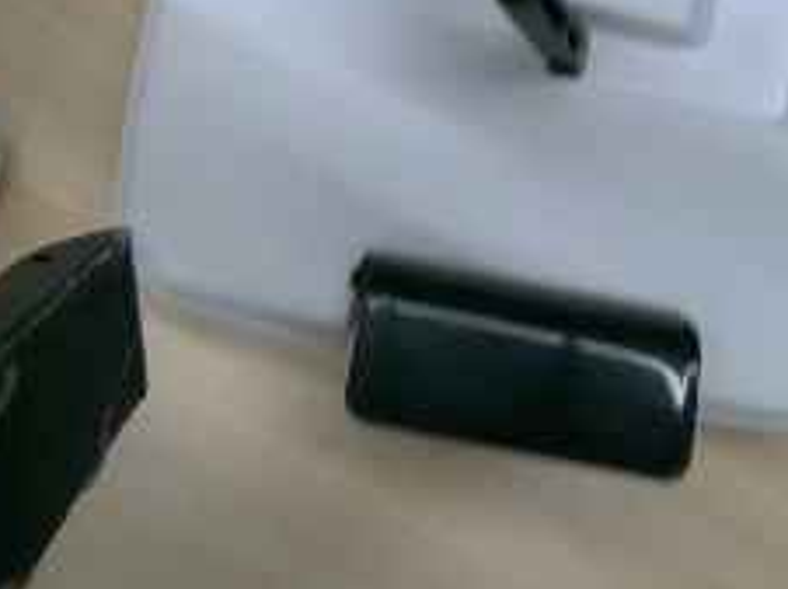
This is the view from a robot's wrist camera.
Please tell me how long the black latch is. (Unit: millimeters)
Based on the photo, the length of the black latch is estimated at 66 millimetres.
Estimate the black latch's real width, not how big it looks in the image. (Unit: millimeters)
The real width of the black latch is roughly 29 millimetres.
